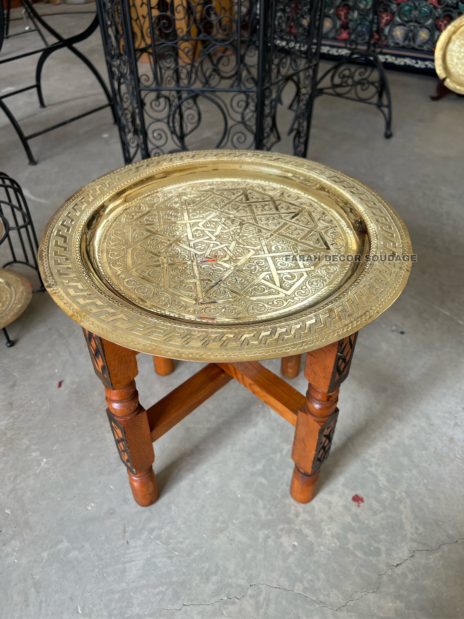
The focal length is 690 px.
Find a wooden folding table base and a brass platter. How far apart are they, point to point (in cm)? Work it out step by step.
Wooden folding table base: at (208, 383), depth: about 126.2 cm
Brass platter: at (224, 255), depth: about 115.5 cm
Offset across the image: about 22.6 cm
Depth offset = 126.2 - 115.5 = 10.7 cm
Distance = sqrt(offset across the image^2 + depth offset^2) = sqrt(22.6^2 + 10.7^2) = 25.0 cm
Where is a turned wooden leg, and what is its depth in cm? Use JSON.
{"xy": [125, 415], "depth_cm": 111.0}
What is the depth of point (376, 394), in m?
1.497
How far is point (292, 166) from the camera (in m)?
1.320
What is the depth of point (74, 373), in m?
1.548
